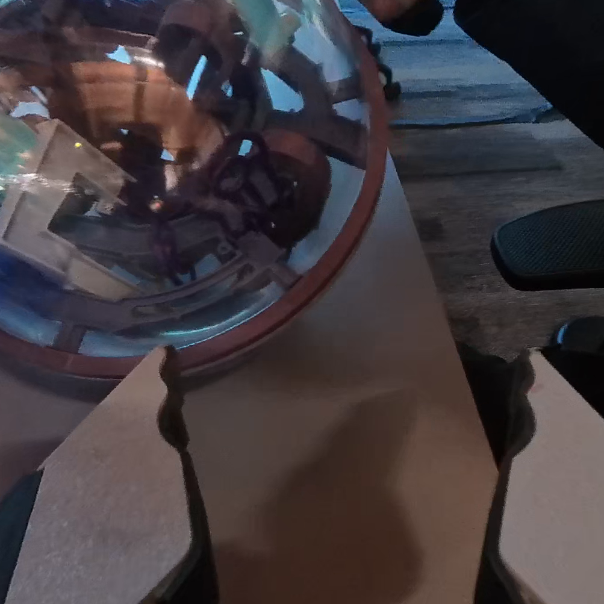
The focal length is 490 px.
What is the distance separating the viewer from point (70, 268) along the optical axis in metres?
0.13

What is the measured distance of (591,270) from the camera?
1.136 feet

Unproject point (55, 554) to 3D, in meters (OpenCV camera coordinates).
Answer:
(-0.036, 0.038, 0.070)

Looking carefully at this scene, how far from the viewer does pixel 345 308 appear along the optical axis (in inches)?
9.59

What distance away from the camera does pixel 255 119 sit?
0.459 feet

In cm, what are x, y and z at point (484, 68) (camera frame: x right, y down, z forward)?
(83.6, -99.7, 231.4)

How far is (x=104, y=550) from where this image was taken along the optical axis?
0.07 m

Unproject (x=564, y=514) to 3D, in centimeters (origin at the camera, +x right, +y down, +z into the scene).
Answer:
(4.2, 3.4, 6.9)

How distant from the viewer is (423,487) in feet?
0.57

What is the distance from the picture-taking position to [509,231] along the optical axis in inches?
15.10

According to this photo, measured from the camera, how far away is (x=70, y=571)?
0.220 feet

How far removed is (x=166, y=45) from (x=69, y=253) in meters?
0.06

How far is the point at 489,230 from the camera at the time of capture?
59.22 inches
